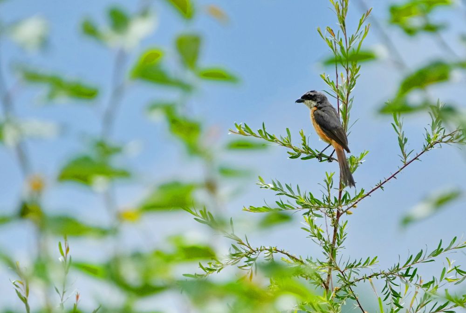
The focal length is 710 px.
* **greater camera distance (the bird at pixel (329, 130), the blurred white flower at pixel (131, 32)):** bird
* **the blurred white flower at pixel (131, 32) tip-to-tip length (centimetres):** 5
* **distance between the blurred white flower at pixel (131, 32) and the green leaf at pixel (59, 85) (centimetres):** 8
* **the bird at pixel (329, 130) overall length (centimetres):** 24
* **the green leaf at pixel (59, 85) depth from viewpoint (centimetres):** 63
